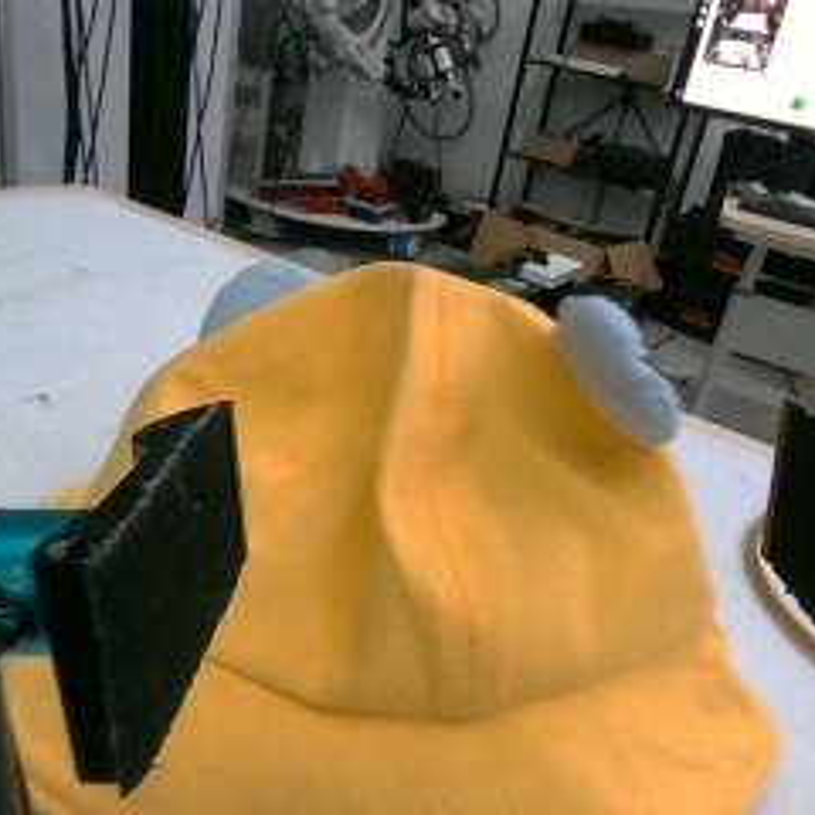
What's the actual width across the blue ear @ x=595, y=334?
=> 0.7 inches
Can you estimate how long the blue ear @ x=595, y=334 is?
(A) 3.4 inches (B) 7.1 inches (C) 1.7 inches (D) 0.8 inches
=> C
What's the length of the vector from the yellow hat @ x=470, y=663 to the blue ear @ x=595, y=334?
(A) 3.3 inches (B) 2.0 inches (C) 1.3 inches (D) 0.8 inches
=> A
